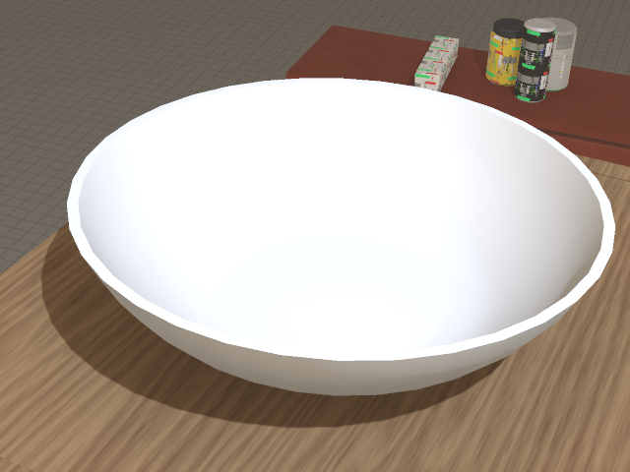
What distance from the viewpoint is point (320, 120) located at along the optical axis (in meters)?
0.370

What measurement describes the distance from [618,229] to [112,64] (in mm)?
3043

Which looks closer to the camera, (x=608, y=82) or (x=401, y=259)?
(x=401, y=259)

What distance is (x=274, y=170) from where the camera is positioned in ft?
1.200

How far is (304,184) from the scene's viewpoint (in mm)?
367

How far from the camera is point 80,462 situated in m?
0.273

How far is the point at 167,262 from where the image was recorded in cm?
32.8

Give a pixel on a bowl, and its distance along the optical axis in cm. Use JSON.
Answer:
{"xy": [340, 231], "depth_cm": 35.8}

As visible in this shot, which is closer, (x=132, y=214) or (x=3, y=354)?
(x=3, y=354)

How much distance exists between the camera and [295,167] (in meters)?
0.368

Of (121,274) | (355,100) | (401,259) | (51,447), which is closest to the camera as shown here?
(51,447)

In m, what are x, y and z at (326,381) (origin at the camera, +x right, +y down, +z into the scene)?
(0.003, 0.034, 0.257)

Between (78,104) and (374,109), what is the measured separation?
2788 millimetres

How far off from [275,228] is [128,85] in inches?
114.00

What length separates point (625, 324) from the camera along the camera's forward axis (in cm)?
32.9

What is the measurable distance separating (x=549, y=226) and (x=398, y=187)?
0.058 m

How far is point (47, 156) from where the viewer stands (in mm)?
2800

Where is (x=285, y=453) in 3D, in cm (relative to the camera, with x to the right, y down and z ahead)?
(-0.7, 5.5, 27.8)
